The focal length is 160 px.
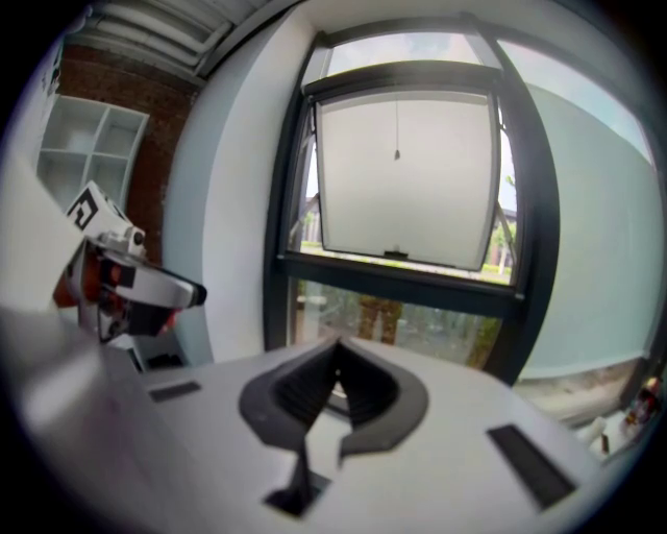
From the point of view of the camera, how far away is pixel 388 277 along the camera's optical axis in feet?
1.439

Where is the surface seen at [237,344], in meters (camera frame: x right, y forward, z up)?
(-0.397, 0.518, -0.327)

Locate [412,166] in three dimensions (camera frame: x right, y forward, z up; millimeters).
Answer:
(316, 571, 406)

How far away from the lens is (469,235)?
1.846ft

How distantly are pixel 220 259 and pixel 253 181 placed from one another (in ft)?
0.978

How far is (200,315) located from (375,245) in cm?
78.7

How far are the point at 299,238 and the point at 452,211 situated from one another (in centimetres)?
72.6

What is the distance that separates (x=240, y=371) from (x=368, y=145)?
81.7 centimetres

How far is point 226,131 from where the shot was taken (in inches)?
13.71

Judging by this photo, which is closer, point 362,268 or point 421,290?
point 421,290

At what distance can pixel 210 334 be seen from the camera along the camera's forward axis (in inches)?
16.26

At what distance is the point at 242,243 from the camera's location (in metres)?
0.507

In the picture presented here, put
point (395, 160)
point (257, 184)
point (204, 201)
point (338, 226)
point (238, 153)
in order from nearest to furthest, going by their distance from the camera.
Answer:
1. point (204, 201)
2. point (238, 153)
3. point (257, 184)
4. point (395, 160)
5. point (338, 226)

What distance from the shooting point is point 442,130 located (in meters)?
0.454

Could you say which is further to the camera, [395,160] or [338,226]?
[338,226]

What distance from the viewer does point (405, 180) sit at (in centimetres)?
60.6

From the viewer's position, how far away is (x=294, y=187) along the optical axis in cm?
58.5
